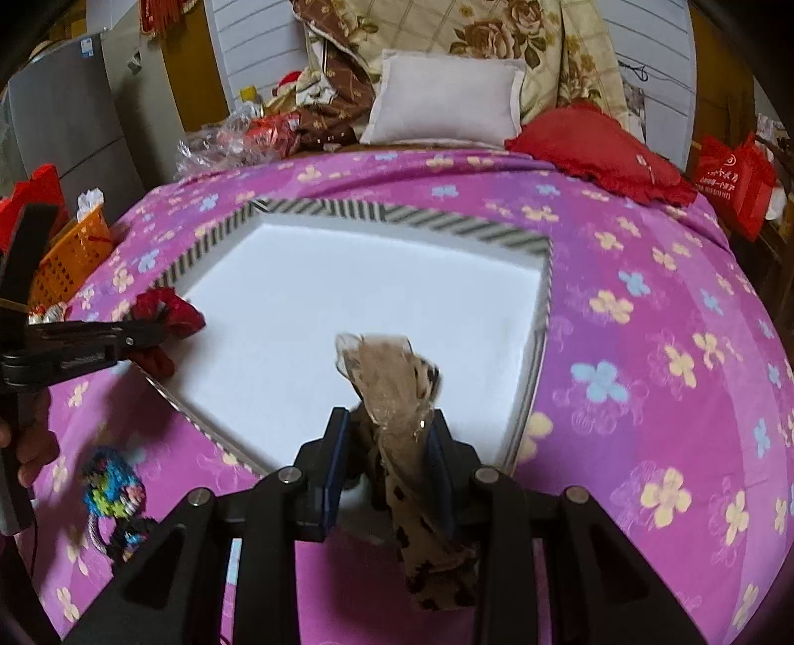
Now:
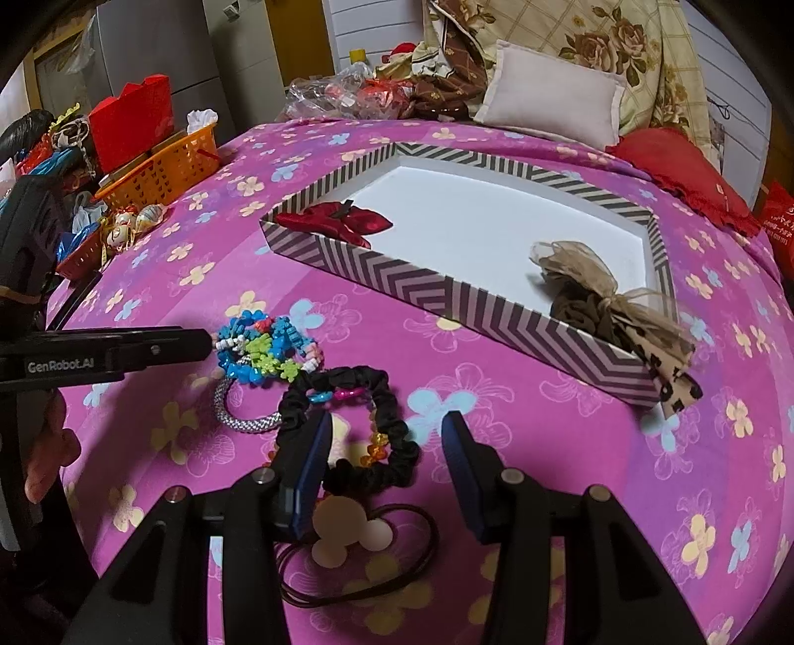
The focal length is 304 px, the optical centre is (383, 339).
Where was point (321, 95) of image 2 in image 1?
[211, 145]
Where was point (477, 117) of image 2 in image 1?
[363, 138]
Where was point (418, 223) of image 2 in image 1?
[233, 319]
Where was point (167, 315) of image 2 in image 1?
[63, 439]
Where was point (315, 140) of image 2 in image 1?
[191, 206]
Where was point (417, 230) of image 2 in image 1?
[229, 331]
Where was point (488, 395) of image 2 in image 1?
hidden
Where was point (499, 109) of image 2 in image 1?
[386, 126]
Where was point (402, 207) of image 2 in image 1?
[226, 297]
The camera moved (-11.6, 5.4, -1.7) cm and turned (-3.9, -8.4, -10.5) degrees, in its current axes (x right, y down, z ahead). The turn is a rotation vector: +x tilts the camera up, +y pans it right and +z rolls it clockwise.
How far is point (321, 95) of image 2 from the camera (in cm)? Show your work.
Match in image 1: (211, 145)
Lens distortion: too large to triangulate
Depth ~ 74.1 cm
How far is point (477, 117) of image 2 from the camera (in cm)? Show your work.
Match in image 1: (363, 138)
Lens distortion: too large to triangulate
Depth ~ 65.2 cm
